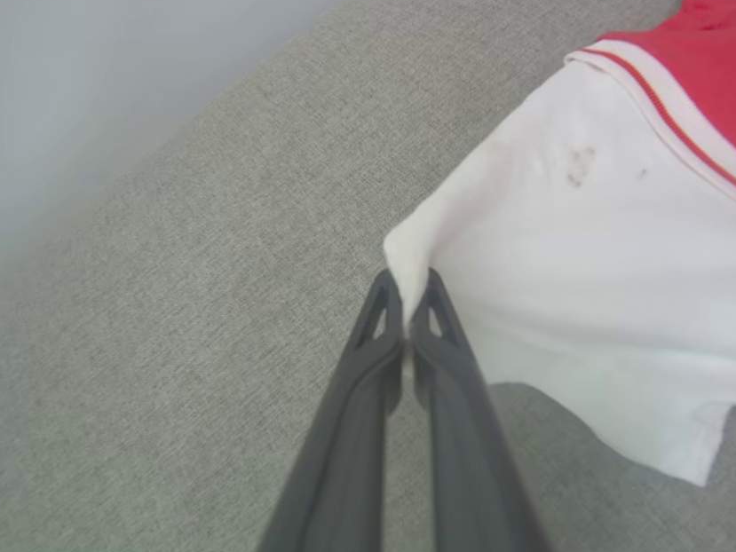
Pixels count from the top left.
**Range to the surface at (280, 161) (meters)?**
about 0.210 m

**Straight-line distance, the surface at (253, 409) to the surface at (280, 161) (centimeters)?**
about 11.1 cm

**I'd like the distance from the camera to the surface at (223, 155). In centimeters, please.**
about 22.5 cm

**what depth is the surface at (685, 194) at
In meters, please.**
about 0.131 m

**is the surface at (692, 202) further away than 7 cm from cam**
yes

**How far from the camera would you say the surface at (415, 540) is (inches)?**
about 5.6 in

